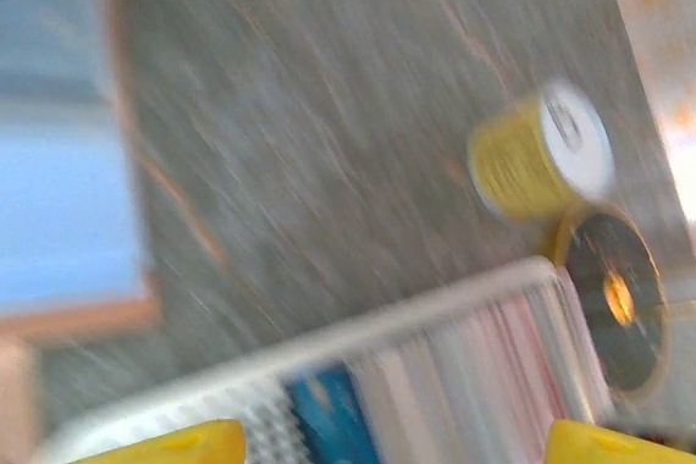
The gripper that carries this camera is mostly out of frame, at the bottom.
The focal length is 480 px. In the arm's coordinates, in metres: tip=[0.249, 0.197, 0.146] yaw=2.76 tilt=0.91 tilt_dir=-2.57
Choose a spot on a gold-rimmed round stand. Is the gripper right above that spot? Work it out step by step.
Gold-rimmed round stand: at (623, 298)
Going straight down, the gripper lands at: (204, 410)
Gap right in the picture ~ 0.308 m
Gap up in the picture ~ 0.075 m
Picture right, in the arm's axes = (cos(yaw), sin(yaw)) = (cos(2.76), sin(2.76)) = (-0.928, 0.372)
Picture up, in the arm's axes = (-sin(yaw), cos(yaw)) = (-0.372, -0.928)
Move = gap right * picture right + gap up * picture up = 0.308 * (-0.928, 0.372) + 0.075 * (-0.372, -0.928) = (-0.314, 0.045) m
Goal = tip + move = (0.249, 0.197) + (-0.314, 0.045) = (-0.065, 0.242) m
Length of the move = sqrt((-0.314)**2 + 0.045**2) = 0.317 m
Lined up (within 0.02 m)? 0.317 >= 0.02, so no
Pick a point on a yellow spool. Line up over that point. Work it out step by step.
Yellow spool: at (537, 152)
Going straight down, the gripper lands at: (204, 410)
Gap right in the picture ~ 0.166 m
Gap up in the picture ~ 0.145 m
Picture right, in the arm's axes = (cos(yaw), sin(yaw)) = (cos(2.76), sin(2.76)) = (-0.928, 0.372)
Picture up, in the arm's axes = (-sin(yaw), cos(yaw)) = (-0.372, -0.928)
Move = gap right * picture right + gap up * picture up = 0.166 * (-0.928, 0.372) + 0.145 * (-0.372, -0.928) = (-0.208, -0.073) m
Goal = tip + move = (0.249, 0.197) + (-0.208, -0.073) = (0.041, 0.124) m
Length of the move = sqrt((-0.208)**2 + (-0.073)**2) = 0.220 m
Lined up before the move (within 0.02 m)? 0.220 >= 0.02, so no
